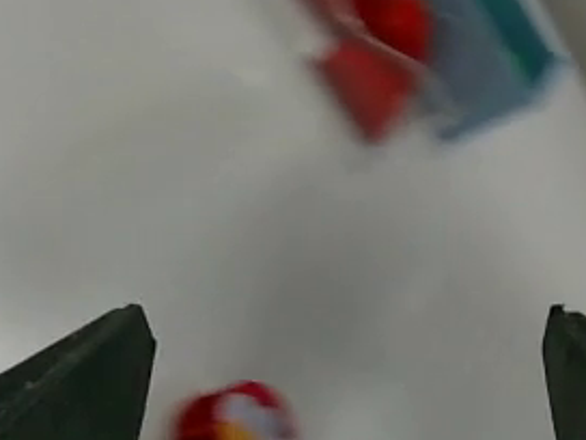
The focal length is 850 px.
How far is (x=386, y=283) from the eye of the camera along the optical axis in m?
0.48

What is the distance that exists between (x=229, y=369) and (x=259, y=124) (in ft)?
0.45

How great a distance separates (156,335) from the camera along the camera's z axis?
1.199 ft

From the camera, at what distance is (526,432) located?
51.9cm

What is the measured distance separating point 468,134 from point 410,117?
0.165 ft

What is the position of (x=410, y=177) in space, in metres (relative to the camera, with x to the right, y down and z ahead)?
(0.074, -0.026, 0.525)

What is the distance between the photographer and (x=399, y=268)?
489 mm

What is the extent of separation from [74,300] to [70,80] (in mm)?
99

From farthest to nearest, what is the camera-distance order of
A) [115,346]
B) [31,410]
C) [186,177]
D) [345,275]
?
[345,275]
[186,177]
[115,346]
[31,410]

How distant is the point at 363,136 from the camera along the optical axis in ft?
1.66

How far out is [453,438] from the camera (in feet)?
1.54

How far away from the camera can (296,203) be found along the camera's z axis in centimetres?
44.9

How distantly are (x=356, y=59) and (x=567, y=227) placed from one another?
25.2cm

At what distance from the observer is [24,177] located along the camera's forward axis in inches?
13.76

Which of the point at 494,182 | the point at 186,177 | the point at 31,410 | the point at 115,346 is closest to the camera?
the point at 31,410

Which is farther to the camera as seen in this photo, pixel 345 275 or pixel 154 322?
pixel 345 275

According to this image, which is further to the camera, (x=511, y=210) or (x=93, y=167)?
(x=511, y=210)

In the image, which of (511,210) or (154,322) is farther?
(511,210)

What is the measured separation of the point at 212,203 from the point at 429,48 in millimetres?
204

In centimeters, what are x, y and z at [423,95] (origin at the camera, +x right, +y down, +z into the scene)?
(8.9, -8.3, 56.4)

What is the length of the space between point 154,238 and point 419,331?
17.7cm

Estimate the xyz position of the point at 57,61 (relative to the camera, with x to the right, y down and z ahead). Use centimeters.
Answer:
(-10.1, -6.9, 37.9)

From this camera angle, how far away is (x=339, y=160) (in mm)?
485
